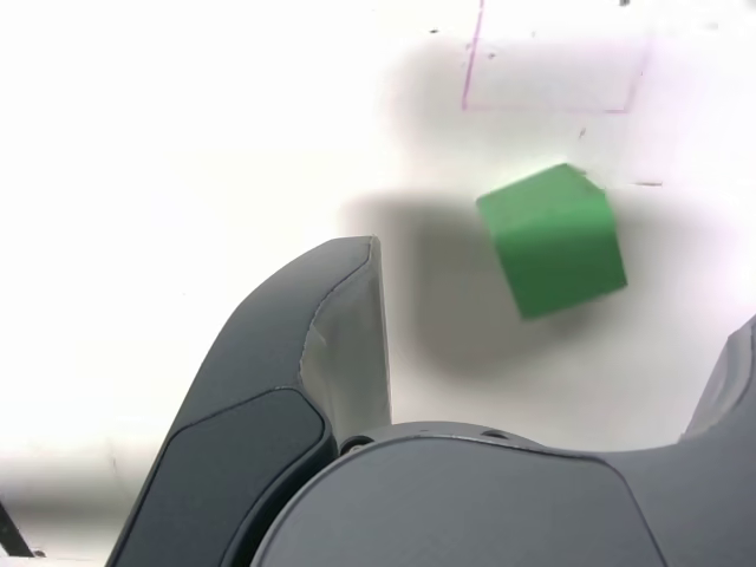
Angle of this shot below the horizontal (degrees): 60
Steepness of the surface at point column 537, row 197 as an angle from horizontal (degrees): 87
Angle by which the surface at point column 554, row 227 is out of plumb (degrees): 85
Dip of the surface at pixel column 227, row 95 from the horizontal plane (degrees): 0
